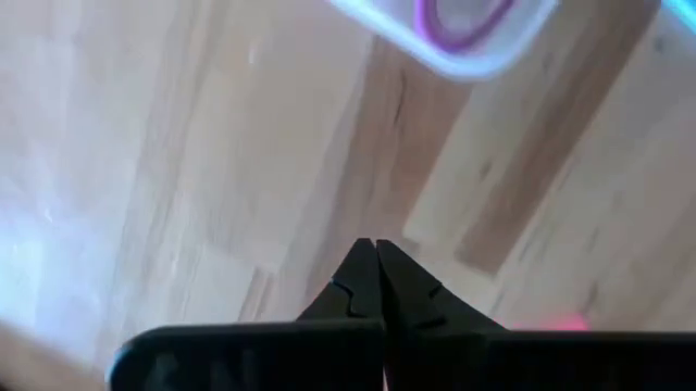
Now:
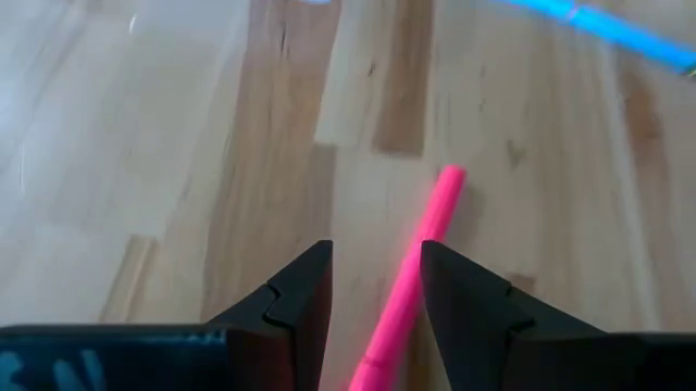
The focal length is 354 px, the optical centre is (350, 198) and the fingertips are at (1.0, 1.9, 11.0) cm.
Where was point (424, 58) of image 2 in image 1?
[550, 173]
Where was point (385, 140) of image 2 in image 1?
[467, 251]
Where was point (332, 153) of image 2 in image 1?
[415, 248]
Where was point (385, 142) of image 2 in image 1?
[466, 253]
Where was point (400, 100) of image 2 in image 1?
[502, 213]
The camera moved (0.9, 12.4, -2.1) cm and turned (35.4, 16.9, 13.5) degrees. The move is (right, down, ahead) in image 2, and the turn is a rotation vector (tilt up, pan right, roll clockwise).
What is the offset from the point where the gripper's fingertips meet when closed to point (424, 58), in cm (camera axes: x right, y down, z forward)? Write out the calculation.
Match in image 1: (550, 173)
Lens distortion: small
Without the rotation = (550, 173) rotated by (-35.4, -16.9, -13.5) degrees = (457, 364)
Parallax in y = 364 - 58 = 306 px
Pixels from centre = 364 - 198 = 166 px
Depth = (focal length * move down - pixels from centre * move ahead) / parallax = (354 * 12.4 - 166 * (-2.1)) / 306 = (4389.6 - (-348.6)) / 306 = 4738.2 / 306 = 15.5 cm
Right of the camera = (x - centre x) * depth / focal length = (424 - 350) * 15.5 / 354 = 3.2 cm
Down from the camera = (y - centre y) * depth / focal length = (58 - 198) * 15.5 / 354 = -6.1 cm
Offset = (right, down, depth) - fingertips = (3.2, -6.1, 15.5) - (1.0, 1.9, 11.0) = (2.2, -8.0, 4.5) cm
Between the fingers? no
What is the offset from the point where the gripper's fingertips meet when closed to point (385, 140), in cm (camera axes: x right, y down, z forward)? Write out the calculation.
Match in image 1: (467, 251)
Lens distortion: small
Without the rotation = (467, 251) rotated by (-35.4, -16.9, -13.5) degrees = (417, 493)
Parallax in y = 493 - 140 = 353 px
Pixels from centre = 493 - 198 = 295 px
Depth = (focal length * move down - pixels from centre * move ahead) / parallax = (354 * 12.4 - 295 * (-2.1)) / 353 = (4389.6 - (-619.5)) / 353 = 5009.1 / 353 = 14.2 cm
Right of the camera = (x - centre x) * depth / focal length = (385 - 350) * 14.2 / 354 = 1.4 cm
Down from the camera = (y - centre y) * depth / focal length = (140 - 198) * 14.2 / 354 = -2.3 cm
Offset = (right, down, depth) - fingertips = (1.4, -2.3, 14.2) - (1.0, 1.9, 11.0) = (0.4, -4.2, 3.2) cm
Between the fingers? no
